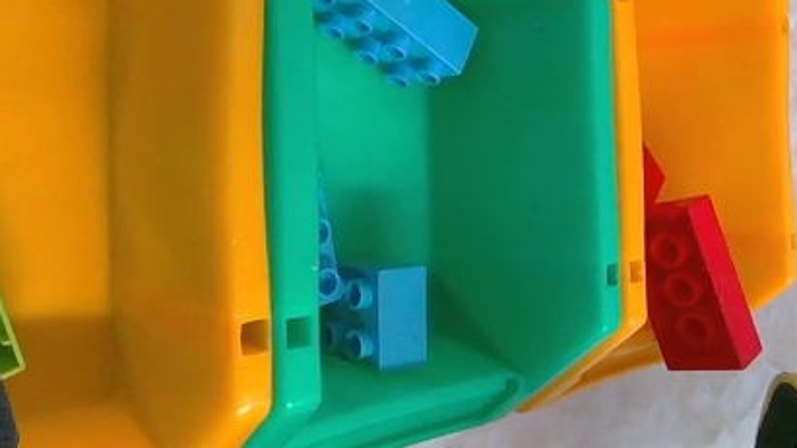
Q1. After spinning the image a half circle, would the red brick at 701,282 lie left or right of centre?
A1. left

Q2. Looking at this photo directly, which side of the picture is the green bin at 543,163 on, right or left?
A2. right

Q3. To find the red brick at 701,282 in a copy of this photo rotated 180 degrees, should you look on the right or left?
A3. left

